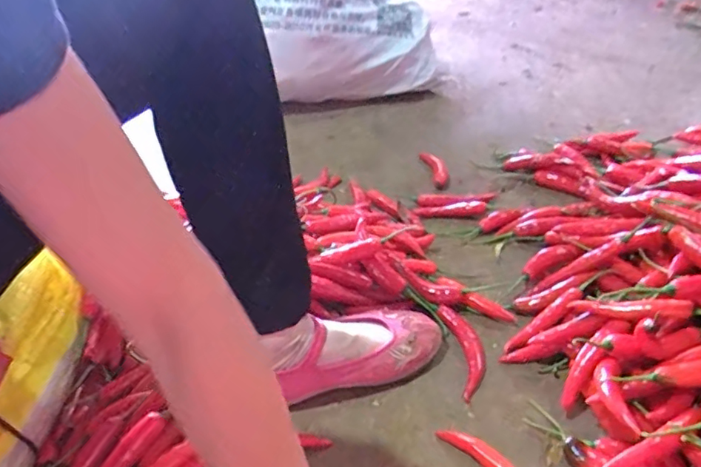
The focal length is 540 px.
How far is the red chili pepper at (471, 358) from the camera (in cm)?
59.7
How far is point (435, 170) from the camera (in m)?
0.86
